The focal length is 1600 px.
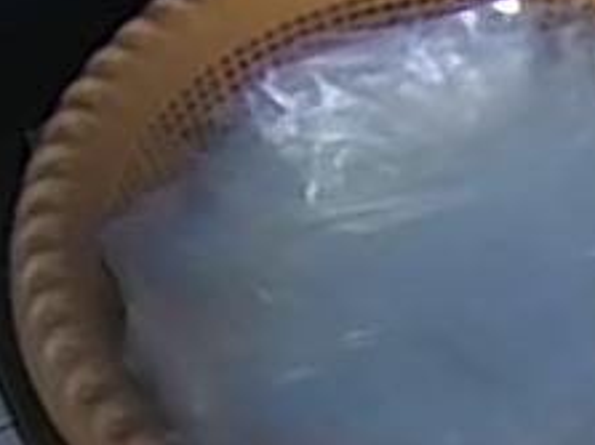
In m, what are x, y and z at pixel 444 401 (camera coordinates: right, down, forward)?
(0.046, 0.056, 0.499)

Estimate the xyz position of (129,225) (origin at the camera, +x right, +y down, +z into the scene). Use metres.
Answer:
(-0.053, 0.001, 0.514)

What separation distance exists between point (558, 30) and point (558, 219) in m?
0.074

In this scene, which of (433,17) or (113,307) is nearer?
(113,307)

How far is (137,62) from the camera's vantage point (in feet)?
1.735

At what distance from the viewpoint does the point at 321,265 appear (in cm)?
53.7

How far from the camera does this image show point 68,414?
0.433 meters

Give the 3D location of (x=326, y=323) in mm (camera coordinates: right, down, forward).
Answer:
(10, 33, 524)

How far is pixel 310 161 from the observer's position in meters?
0.551

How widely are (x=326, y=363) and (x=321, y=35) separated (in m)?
0.118

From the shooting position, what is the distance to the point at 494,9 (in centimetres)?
55.9

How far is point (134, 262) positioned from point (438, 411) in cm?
10.8

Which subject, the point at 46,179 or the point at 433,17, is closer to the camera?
the point at 46,179

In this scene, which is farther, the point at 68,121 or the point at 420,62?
the point at 420,62

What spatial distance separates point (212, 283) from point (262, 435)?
0.192 feet

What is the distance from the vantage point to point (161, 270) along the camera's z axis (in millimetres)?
520

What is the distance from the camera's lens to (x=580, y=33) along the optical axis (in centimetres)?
55.5

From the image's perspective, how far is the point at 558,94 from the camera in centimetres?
55.1

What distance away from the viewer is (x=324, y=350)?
0.516 metres

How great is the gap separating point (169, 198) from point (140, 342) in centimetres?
6.1

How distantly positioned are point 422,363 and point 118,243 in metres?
0.103
